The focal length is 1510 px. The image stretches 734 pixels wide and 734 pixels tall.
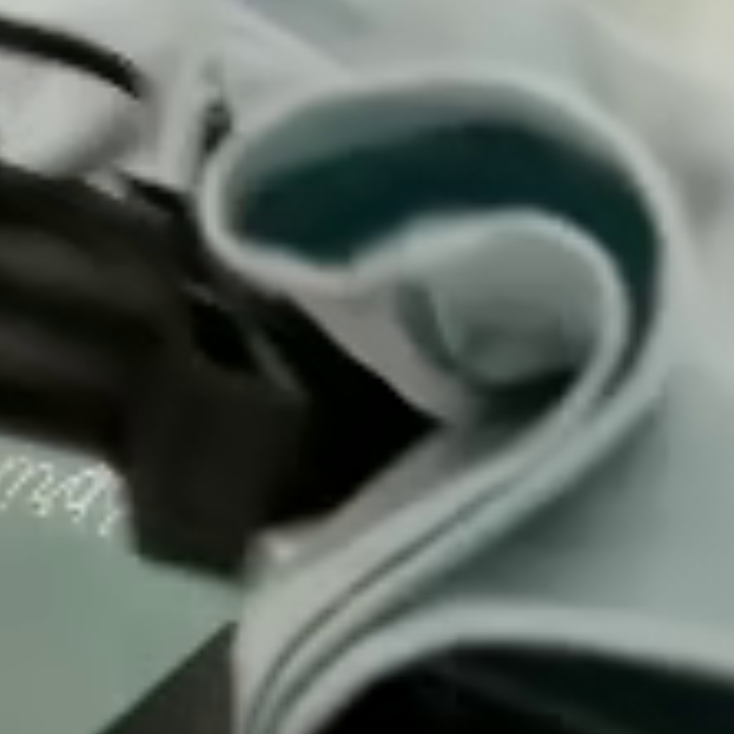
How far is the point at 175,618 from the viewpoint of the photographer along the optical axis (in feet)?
1.639

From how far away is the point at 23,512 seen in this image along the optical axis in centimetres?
53.7

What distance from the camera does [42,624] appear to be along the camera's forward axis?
1.726 ft

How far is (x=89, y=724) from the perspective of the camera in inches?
20.17

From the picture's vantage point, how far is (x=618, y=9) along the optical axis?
449 mm

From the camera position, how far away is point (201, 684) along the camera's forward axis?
170mm

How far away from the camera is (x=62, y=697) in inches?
20.43
